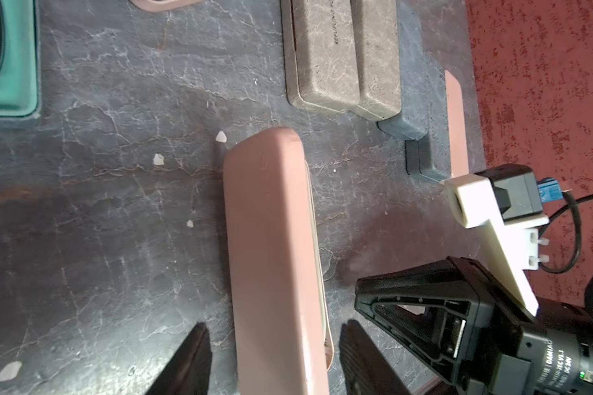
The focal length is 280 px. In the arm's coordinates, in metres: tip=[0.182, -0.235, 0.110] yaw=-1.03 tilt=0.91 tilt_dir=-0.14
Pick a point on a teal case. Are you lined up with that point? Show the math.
Teal case: pixel (3, 103)
Spot straight below the gripper: (176, 291)
Error right in the picture ≈ -0.088 m
Error up in the picture ≈ 0.087 m
Picture right, in the arm's axes = (cos(yaw), sin(yaw)) = (cos(-1.03), sin(-1.03)) = (0.515, -0.857)
Picture up, in the arm's axes = (-sin(yaw), cos(yaw)) = (0.857, 0.515)
Move = error right * picture right + error up * picture up = -0.088 * (0.515, -0.857) + 0.087 * (0.857, 0.515) = (0.029, 0.120) m
Goal = tip + move = (0.182, -0.235) + (0.029, 0.120) = (0.211, -0.115) m
Distance to move = sqrt(0.029^2 + 0.120^2) = 0.123 m
Lined up (within 0.02 m)? 0.123 >= 0.02, so no
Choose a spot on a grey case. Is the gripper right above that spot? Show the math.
Grey case: pixel (322, 79)
Spot straight below the gripper: (176, 291)
Error right in the picture ≈ 0.099 m
Error up in the picture ≈ 0.153 m
Picture right, in the arm's axes = (cos(yaw), sin(yaw)) = (cos(-1.03), sin(-1.03)) = (0.515, -0.857)
Picture up, in the arm's axes = (-sin(yaw), cos(yaw)) = (0.857, 0.515)
Move = error right * picture right + error up * picture up = 0.099 * (0.515, -0.857) + 0.153 * (0.857, 0.515) = (0.182, -0.006) m
Goal = tip + move = (0.182, -0.235) + (0.182, -0.006) = (0.364, -0.241) m
Distance to move = sqrt(0.182^2 + (-0.006)^2) = 0.182 m
Lined up (within 0.02 m)? 0.182 >= 0.02, so no
